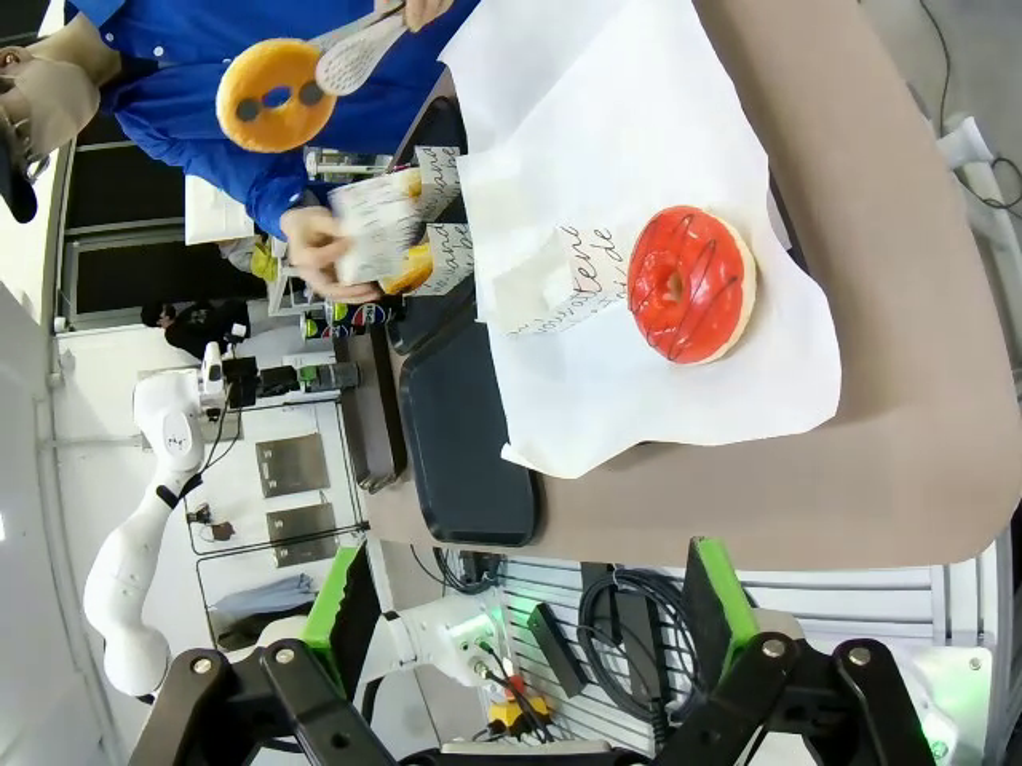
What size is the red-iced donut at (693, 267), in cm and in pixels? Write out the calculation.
Physical size ≈ 9.1 cm
Edge pixels: (691, 208), (691, 363)
Size in pixels = 363 - 208 = 155 px
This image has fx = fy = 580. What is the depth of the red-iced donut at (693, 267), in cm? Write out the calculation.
Depth = focal length · physical size / size in pixels = 580 · 9.1 / 155 = 34.1 cm
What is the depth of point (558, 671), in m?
0.849
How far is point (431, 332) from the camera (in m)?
0.754
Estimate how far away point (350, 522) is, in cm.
428.9
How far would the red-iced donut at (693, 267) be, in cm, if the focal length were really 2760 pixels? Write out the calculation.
Depth = focal length · physical size / size in pixels = 2760 · 9.1 / 155 = 162.0 cm
